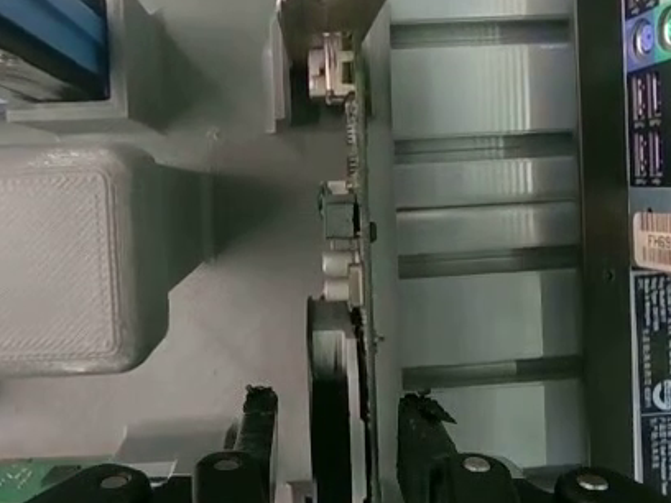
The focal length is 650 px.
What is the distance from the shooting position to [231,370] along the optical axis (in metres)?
0.221

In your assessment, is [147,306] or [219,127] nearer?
[147,306]

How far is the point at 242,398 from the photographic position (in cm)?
22.2

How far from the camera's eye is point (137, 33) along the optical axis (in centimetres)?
18.2

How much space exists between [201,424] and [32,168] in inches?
6.39

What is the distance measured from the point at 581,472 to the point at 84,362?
78mm

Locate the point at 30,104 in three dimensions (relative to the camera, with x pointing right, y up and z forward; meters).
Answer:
(-0.083, 0.040, 0.171)

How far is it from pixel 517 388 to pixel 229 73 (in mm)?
148

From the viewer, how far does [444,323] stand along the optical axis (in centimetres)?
23.0

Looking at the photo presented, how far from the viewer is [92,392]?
0.713 feet

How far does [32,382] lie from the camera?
215 mm

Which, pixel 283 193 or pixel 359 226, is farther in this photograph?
pixel 283 193

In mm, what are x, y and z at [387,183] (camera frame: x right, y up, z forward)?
(18, 23, 221)

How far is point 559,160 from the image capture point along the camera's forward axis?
0.744 ft

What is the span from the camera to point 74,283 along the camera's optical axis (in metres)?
0.076

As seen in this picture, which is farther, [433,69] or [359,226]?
[433,69]

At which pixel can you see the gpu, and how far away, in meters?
(346, 290), 0.148 meters

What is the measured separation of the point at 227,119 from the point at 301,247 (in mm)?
49
